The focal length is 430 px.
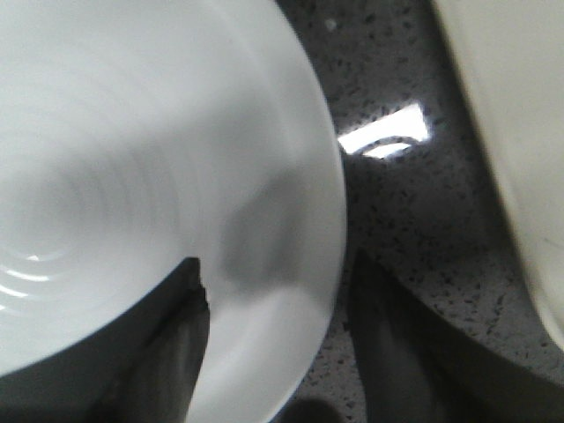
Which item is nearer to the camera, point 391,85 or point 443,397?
point 443,397

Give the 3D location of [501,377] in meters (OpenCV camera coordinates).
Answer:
(0.035, 0.029, 0.069)

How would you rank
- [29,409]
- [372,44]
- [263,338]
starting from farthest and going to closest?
1. [263,338]
2. [372,44]
3. [29,409]

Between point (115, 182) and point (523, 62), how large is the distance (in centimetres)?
11.6

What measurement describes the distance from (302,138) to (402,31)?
0.038m

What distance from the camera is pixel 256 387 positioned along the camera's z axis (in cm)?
14.2

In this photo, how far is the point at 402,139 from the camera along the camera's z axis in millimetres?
121

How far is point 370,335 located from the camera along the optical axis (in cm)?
10.8

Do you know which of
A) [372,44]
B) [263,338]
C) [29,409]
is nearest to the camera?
[29,409]

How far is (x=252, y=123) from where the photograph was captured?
0.395ft

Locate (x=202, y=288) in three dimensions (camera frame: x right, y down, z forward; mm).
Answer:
(-21, 25, 111)

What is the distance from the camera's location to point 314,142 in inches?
4.78

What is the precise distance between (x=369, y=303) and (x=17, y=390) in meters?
0.075

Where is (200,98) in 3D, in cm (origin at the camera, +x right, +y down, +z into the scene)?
(-2.3, -2.6, 11.9)

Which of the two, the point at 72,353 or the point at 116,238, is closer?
the point at 72,353

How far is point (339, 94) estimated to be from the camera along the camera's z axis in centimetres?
11.8

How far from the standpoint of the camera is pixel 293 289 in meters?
0.133

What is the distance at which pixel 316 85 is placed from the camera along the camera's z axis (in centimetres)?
11.8

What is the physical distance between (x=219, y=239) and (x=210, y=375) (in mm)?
47

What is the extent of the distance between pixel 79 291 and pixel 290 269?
0.214ft

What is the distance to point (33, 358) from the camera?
0.140 metres

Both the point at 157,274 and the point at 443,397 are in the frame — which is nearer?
the point at 443,397
